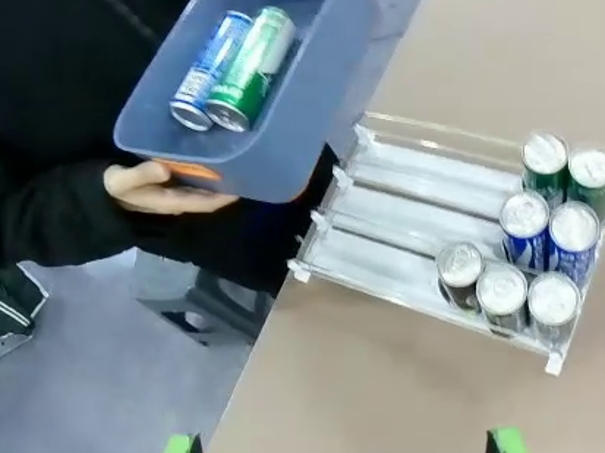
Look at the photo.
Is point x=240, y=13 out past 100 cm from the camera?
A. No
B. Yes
A
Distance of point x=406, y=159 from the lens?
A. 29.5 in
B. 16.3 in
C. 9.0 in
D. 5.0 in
A
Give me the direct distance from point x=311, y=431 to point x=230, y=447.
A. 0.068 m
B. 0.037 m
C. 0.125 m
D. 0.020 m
C
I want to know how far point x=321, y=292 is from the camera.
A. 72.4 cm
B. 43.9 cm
A
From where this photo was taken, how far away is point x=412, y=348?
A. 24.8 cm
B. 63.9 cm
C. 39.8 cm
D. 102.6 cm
B
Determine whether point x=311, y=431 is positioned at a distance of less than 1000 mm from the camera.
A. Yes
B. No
A
